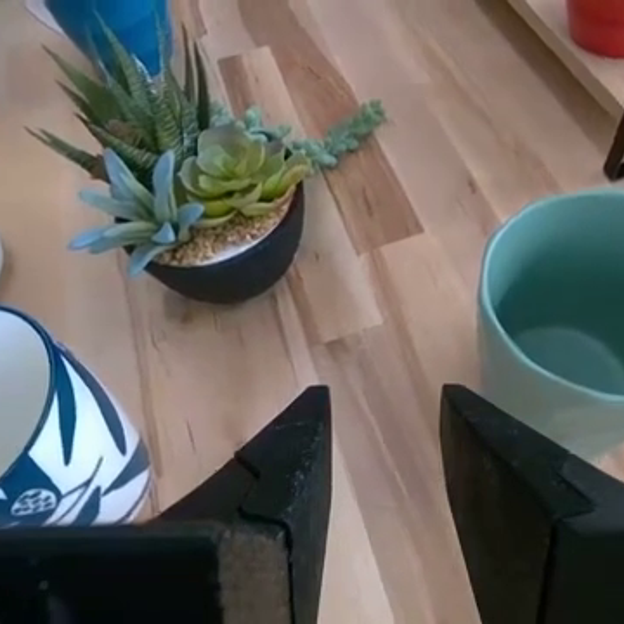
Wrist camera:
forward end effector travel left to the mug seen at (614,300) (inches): 6
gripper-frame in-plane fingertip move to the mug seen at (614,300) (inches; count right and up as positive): 4, -1
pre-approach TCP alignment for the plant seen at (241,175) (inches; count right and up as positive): -2, 1
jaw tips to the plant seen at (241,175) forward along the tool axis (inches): 7
